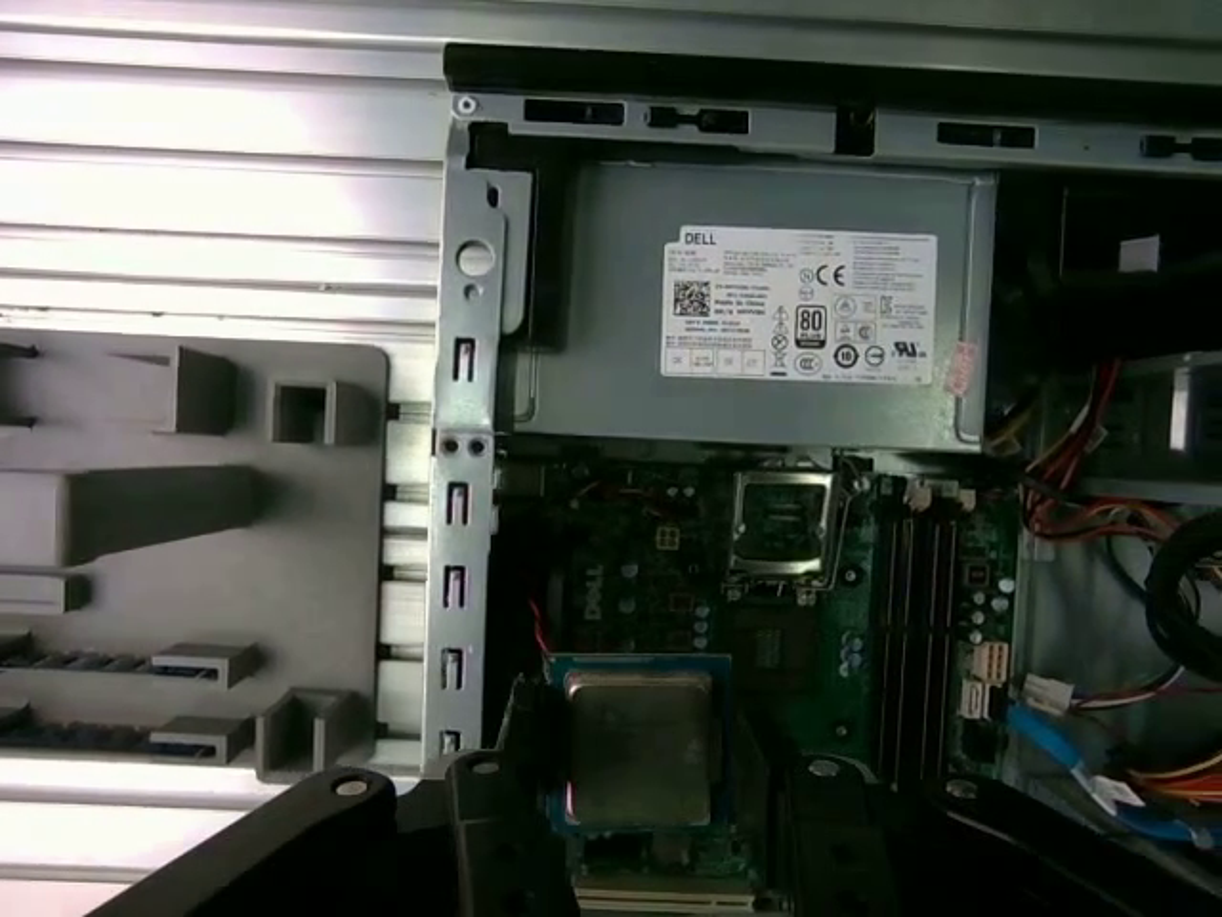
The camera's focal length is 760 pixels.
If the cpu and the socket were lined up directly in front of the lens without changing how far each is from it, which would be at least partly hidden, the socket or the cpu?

The socket.

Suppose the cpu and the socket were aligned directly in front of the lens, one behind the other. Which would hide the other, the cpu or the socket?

The cpu.

